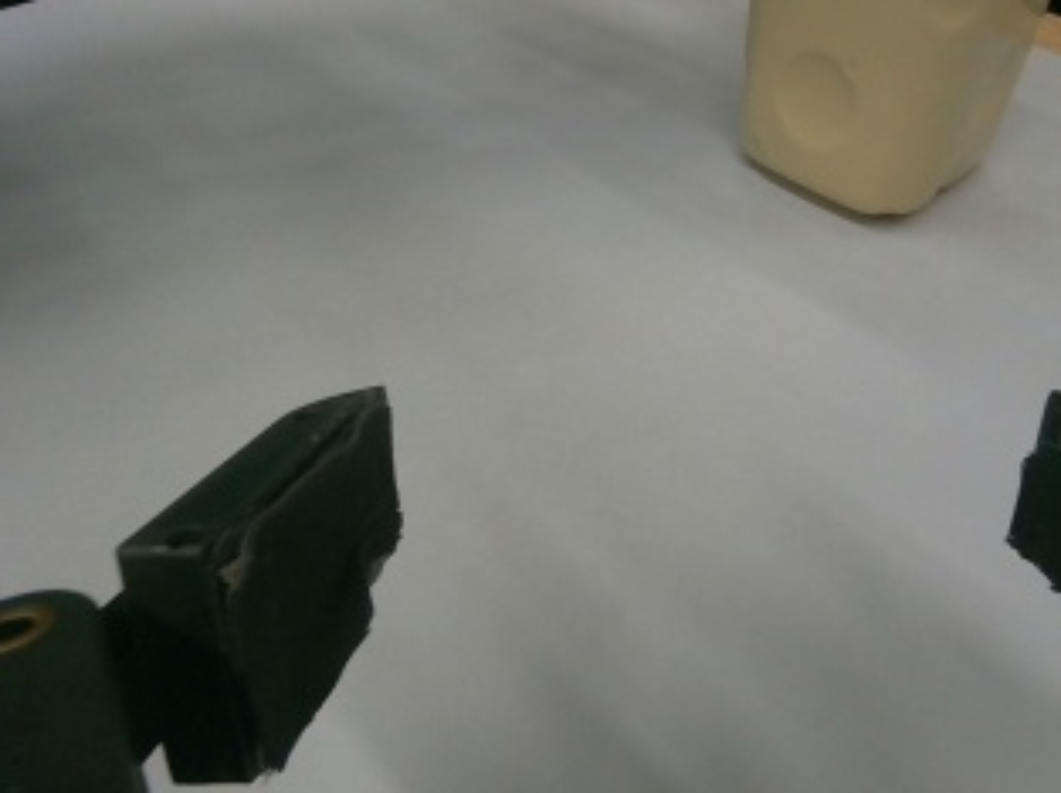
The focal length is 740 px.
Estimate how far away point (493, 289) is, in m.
0.253
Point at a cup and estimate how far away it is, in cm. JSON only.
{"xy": [883, 83], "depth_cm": 23.1}
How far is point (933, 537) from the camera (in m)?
0.187
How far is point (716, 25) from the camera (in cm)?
38.8
